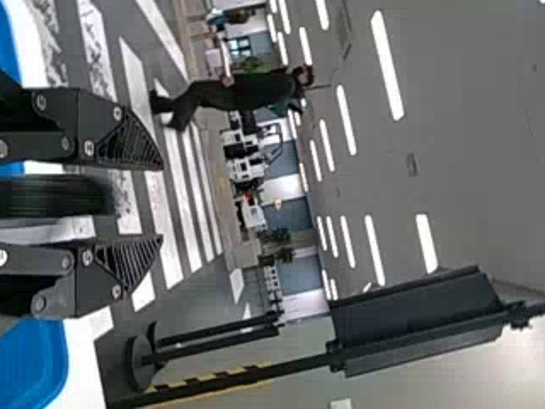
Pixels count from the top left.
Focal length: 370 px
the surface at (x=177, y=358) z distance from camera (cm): 240
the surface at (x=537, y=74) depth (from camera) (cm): 209
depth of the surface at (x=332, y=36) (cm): 607
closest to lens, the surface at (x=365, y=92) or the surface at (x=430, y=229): surface at (x=430, y=229)
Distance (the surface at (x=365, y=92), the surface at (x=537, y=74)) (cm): 319
